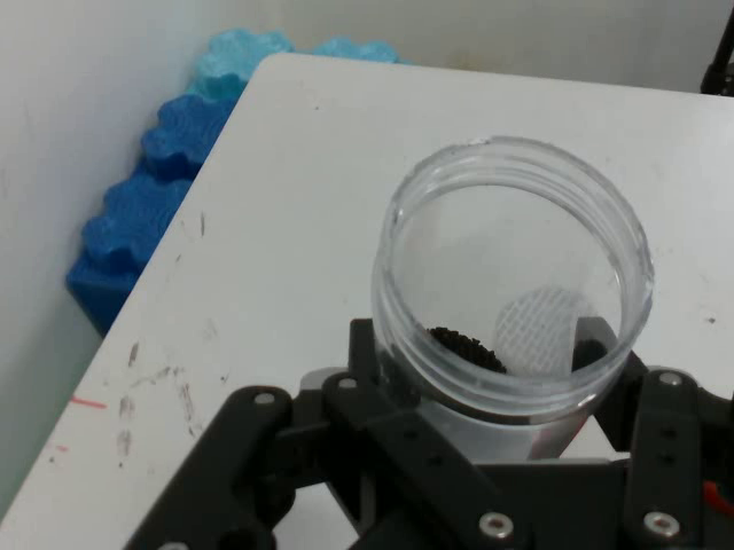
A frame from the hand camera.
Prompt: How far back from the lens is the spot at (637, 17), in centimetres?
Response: around 101.6 cm

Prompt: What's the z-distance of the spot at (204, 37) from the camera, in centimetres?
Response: around 93.4 cm

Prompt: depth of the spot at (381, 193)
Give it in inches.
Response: around 27.4 in

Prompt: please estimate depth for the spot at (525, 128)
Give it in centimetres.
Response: around 73.9 cm

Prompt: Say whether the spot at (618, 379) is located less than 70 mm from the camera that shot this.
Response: no

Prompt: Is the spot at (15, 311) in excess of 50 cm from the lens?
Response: yes

